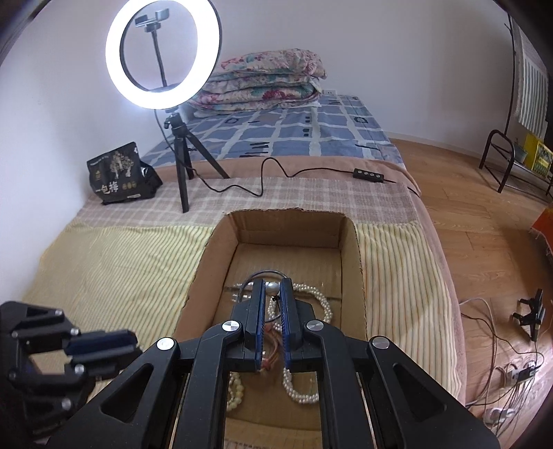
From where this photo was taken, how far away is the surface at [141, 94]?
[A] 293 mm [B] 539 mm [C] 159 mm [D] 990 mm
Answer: [A]
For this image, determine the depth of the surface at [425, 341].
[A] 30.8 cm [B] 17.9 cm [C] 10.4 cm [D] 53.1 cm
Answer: [B]
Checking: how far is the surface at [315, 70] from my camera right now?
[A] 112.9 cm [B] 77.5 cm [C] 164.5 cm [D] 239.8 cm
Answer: [B]
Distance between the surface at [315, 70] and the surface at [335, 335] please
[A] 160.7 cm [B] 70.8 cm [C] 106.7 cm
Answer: [C]
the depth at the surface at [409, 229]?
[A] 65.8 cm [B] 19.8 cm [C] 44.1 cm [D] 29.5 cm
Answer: [D]
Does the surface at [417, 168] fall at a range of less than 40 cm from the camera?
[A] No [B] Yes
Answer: [A]
